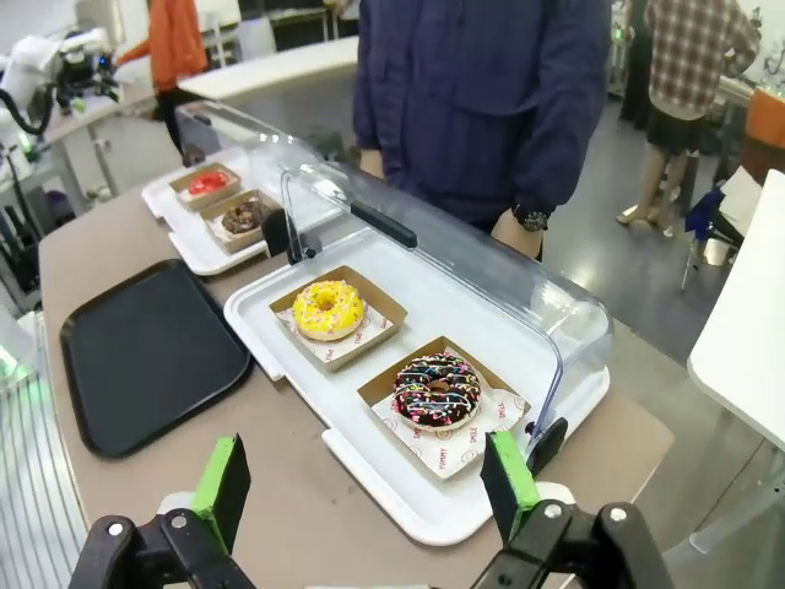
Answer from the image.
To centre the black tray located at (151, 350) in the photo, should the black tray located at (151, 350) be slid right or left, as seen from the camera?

right

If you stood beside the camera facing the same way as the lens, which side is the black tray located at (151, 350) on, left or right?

left

